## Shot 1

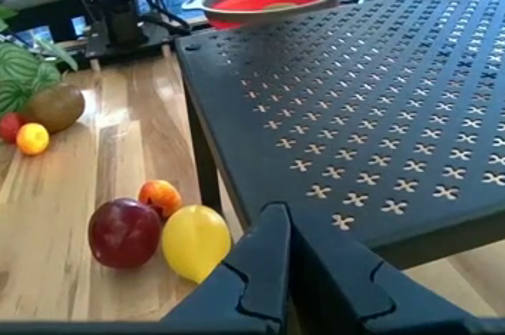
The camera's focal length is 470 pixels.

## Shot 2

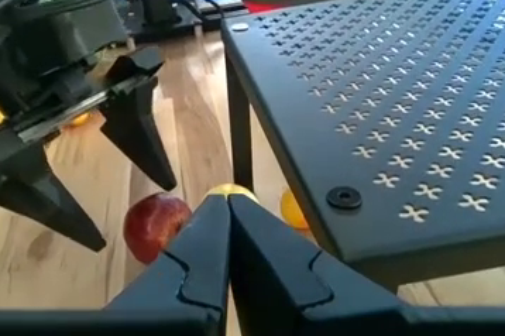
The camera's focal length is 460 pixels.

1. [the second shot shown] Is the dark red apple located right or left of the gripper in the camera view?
left
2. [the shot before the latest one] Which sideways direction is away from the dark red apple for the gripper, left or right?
right
